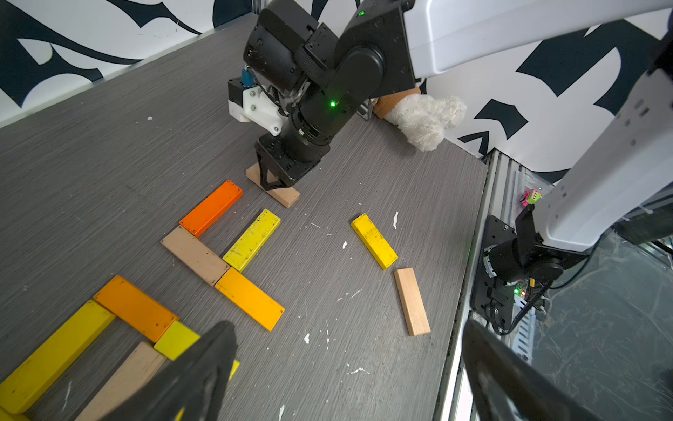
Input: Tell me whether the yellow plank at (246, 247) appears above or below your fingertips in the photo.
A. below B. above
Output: B
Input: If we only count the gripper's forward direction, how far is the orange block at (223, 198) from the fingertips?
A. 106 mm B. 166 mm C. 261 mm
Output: C
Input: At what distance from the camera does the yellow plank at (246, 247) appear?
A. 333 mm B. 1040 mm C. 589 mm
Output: A
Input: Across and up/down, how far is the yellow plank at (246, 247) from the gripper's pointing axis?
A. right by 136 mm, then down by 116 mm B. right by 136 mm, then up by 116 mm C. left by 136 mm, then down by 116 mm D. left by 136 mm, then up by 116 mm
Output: C
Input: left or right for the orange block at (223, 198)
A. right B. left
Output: B
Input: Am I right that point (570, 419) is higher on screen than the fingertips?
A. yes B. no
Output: B
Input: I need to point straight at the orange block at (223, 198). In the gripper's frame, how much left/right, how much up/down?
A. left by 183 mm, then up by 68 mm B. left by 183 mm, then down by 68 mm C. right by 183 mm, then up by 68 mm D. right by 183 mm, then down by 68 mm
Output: B
